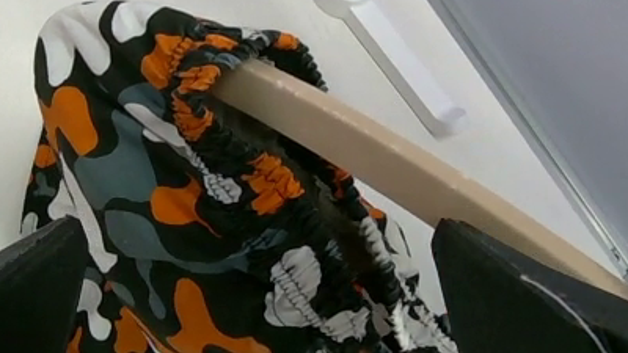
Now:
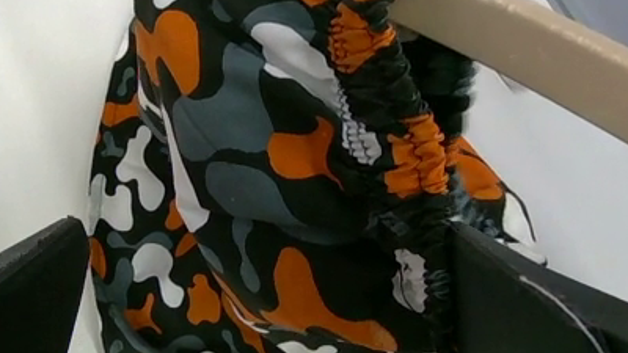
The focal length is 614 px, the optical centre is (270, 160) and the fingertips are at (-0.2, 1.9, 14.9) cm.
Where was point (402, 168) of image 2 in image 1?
[264, 193]
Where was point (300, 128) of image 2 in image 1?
[177, 183]
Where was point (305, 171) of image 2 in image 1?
[181, 219]
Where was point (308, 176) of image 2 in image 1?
[185, 223]
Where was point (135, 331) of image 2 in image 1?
out of view
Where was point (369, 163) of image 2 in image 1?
[234, 201]
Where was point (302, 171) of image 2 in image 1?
[179, 219]
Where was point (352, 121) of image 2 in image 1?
[210, 174]
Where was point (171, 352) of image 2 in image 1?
out of view
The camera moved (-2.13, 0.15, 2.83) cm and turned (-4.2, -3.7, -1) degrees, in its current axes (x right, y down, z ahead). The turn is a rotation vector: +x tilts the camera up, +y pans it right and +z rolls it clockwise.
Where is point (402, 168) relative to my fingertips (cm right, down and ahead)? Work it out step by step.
In image 1: (264, 193)
Lens distortion: small
Corrected for the turn = (264, 193) rotated by (4.2, 3.7, 1) degrees = (304, 148)
Disparity in x = 304 - 402 = -98 px
Pixels from centre = 304 - 270 = 34 px
Depth = (focal length * move right - pixels from centre * move ahead) / disparity = (614 * (-2.13) - 34 * 2.83) / (-98) = (-1307.82 - 96.22) / (-98) = -1404.04 / (-98) = 14.3 cm
Right of the camera = (x - centre x) * depth / focal length = (402 - 270) * 14.3 / 614 = 3.1 cm
Down from the camera = (y - centre y) * depth / focal length = (168 - 160) * 14.3 / 614 = 0.2 cm
Offset = (right, down, depth) - fingertips = (3.1, 0.2, 14.3) - (-0.2, 1.9, 14.9) = (3.3, -1.7, -0.6) cm
Between the fingers? maybe
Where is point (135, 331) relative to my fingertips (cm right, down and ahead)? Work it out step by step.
In image 1: out of view, so can't triangulate
Depth ≈ 38.5 cm
Right of the camera = (x - centre x) * depth / focal length = (135 - 270) * 38.5 / 614 = -8.5 cm
Down from the camera = (y - centre y) * depth / focal length = (331 - 160) * 38.5 / 614 = 10.7 cm
Offset = (right, down, depth) - fingertips = (-8.5, 10.7, 38.5) - (-0.2, 1.9, 14.9) = (-8.3, 8.8, 23.6) cm
Between the fingers? no
